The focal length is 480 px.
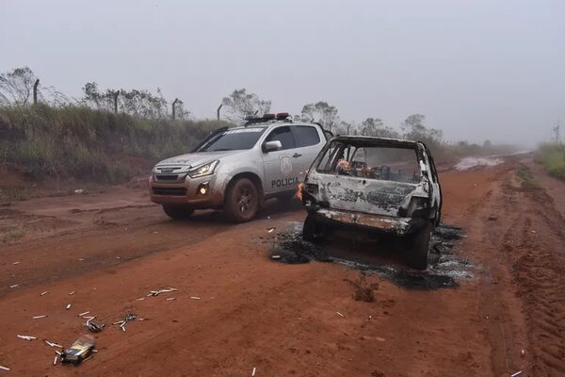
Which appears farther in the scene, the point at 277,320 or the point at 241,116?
the point at 241,116

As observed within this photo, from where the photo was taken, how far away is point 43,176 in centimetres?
1376

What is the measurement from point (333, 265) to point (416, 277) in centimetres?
100

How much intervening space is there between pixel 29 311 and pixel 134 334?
46.2 inches

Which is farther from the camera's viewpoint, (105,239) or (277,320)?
(105,239)

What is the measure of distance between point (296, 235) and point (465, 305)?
3136 mm

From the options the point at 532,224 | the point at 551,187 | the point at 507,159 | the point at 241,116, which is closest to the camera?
the point at 532,224

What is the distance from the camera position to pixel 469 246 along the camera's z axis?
7.41 metres

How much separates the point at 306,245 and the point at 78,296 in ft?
10.6

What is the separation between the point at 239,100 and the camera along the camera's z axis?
90.5 ft

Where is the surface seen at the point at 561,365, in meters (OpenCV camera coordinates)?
(2.12, 1.34, 3.67)

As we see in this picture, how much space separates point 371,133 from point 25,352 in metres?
31.4

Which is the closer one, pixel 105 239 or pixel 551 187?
pixel 105 239

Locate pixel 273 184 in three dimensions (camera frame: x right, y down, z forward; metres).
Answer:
(-0.17, -0.08, 9.16)

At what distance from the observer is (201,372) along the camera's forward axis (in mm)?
3234

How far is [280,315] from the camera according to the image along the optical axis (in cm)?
429

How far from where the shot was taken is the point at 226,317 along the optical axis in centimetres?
415

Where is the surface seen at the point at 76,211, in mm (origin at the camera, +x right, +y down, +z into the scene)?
(-4339, 486, 10164)

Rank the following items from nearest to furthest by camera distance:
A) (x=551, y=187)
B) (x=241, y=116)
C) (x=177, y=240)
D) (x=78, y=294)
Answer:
1. (x=78, y=294)
2. (x=177, y=240)
3. (x=551, y=187)
4. (x=241, y=116)

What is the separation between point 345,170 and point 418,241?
6.09ft

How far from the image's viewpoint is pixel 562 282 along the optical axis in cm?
564

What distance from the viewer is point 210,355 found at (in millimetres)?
3469

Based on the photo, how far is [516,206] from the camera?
37.5 ft
